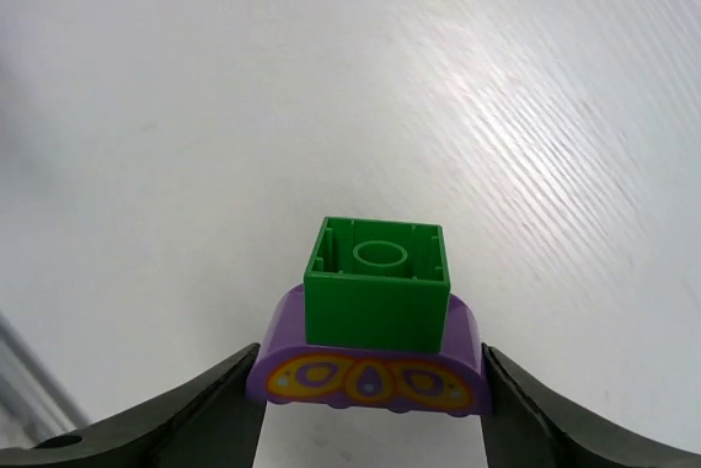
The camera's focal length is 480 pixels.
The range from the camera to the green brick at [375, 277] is 10.4 centimeters.
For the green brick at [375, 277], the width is 3.2 centimeters.
